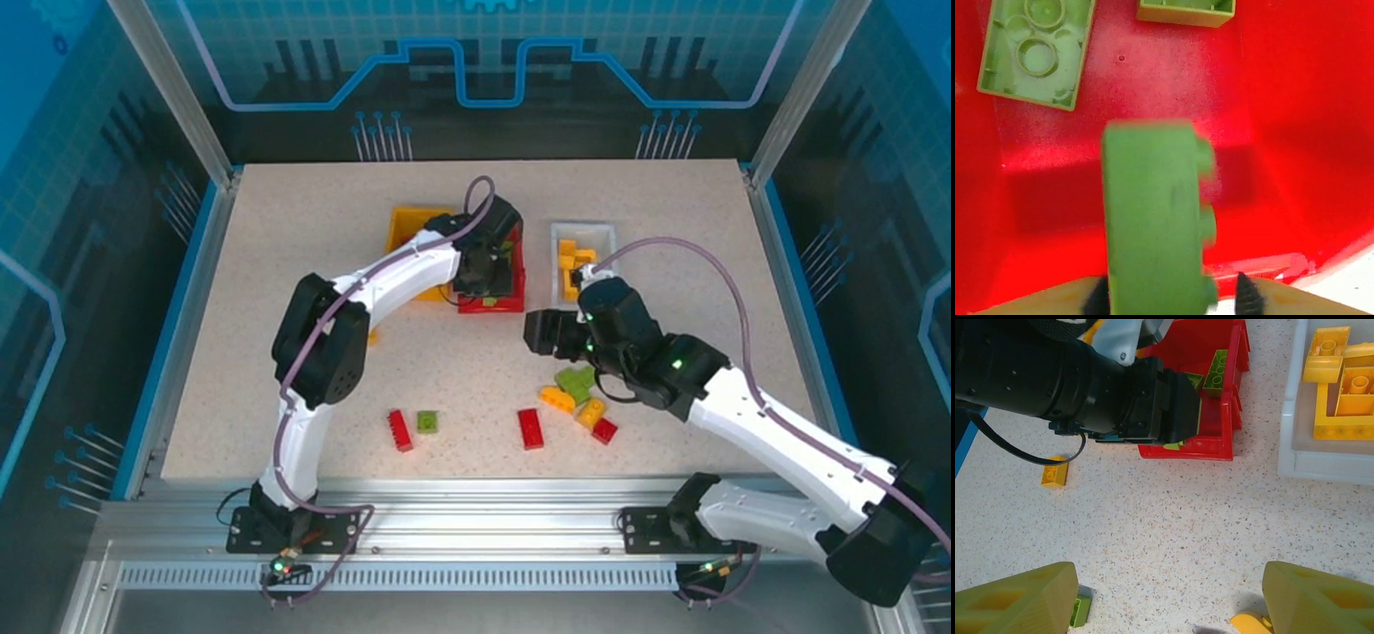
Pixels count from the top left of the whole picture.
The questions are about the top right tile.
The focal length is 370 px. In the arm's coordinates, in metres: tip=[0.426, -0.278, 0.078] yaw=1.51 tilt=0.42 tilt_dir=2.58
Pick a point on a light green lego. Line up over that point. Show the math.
Light green lego: at (1154, 256)
Where the gripper would land: (1173, 296)
Gap right in the picture ≈ -0.008 m
Gap up in the picture ≈ 0.018 m
Picture right, in the arm's axes = (cos(yaw), sin(yaw)) = (cos(1.51), sin(1.51)) = (0.061, 0.998)
Picture up, in the arm's axes = (-sin(yaw), cos(yaw)) = (-0.998, 0.061)
Move = gap right × picture right + gap up × picture up = -0.008 × (0.061, 0.998) + 0.018 × (-0.998, 0.061) = (-0.018, -0.007) m
New position = tip + move = (0.426, -0.278) + (-0.018, -0.007) = (0.408, -0.285) m
Distance to move = √((-0.018)² + (-0.007)²) = 0.019 m
Already lined up (within 0.02 m)? 0.019 < 0.02, so yes
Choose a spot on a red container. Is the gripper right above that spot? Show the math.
Red container: at (1313, 73)
Where the gripper would land: (1173, 296)
Gap right in the picture ≈ 0.043 m
Gap up in the picture ≈ 0.057 m
Picture right, in the arm's axes = (cos(yaw), sin(yaw)) = (cos(1.51), sin(1.51)) = (0.061, 0.998)
Picture up, in the arm's axes = (-sin(yaw), cos(yaw)) = (-0.998, 0.061)
Move = gap right × picture right + gap up × picture up = 0.043 × (0.061, 0.998) + 0.057 × (-0.998, 0.061) = (-0.054, 0.046) m
New position = tip + move = (0.426, -0.278) + (-0.054, 0.046) = (0.372, -0.232) m
Distance to move = √((-0.054)² + 0.046²) = 0.071 m
Lined up (within 0.02 m)? 0.071 ≥ 0.02, so no
